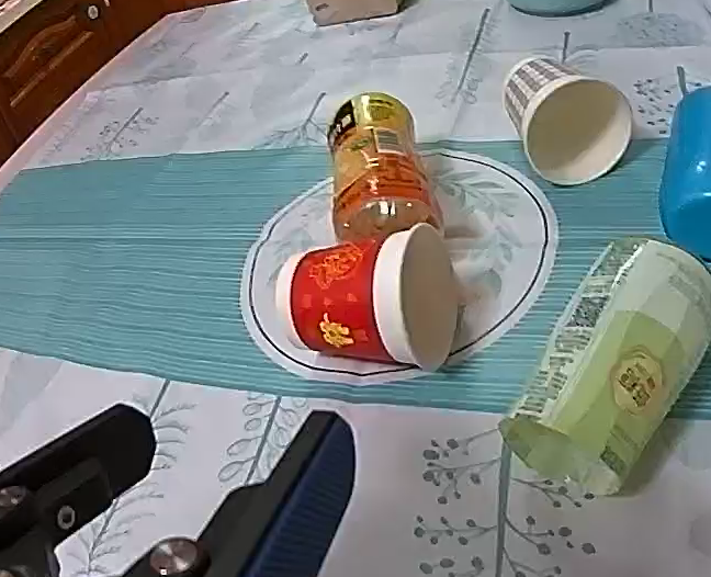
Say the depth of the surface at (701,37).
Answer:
503 mm from the camera.
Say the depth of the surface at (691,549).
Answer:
236 mm from the camera.
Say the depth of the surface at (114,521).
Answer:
336 mm from the camera.
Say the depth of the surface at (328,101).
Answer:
580 mm from the camera.
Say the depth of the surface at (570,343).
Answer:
261 mm from the camera.
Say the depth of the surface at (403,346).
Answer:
313 mm from the camera.
